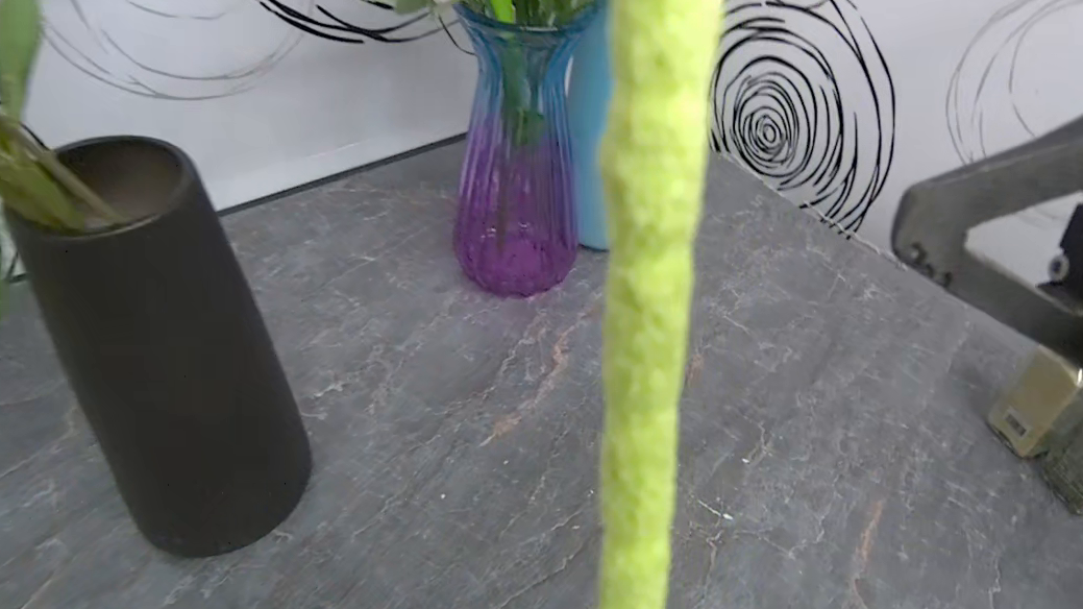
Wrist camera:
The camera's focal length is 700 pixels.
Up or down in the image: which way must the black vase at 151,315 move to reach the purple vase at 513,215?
Up.

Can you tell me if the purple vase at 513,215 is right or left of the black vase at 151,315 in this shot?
Right.

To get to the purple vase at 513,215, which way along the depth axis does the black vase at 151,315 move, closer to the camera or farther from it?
Farther.

